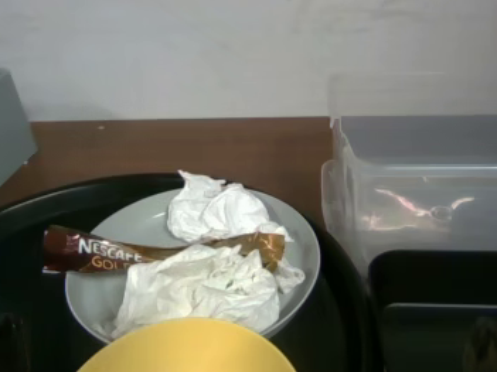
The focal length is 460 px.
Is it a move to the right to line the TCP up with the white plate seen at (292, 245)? Yep.
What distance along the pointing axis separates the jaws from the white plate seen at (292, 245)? 242 millimeters.
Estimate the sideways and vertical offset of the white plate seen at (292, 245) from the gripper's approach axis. 38 millimeters right / 139 millimeters down.
